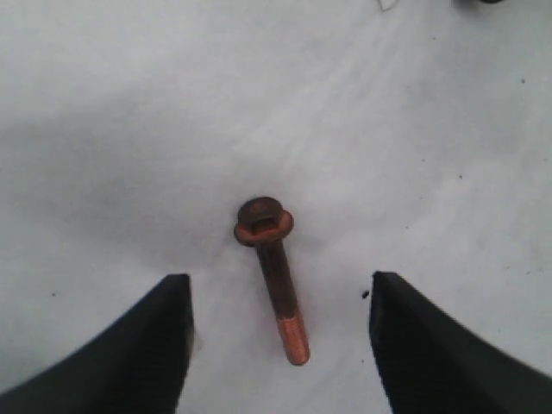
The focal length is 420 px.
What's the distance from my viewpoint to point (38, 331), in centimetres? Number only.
14.3

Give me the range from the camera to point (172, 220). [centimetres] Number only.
14.4

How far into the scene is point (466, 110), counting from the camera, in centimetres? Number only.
16.3

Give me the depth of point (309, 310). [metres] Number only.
0.173

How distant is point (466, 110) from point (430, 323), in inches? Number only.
4.0

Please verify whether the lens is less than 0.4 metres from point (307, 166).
Yep

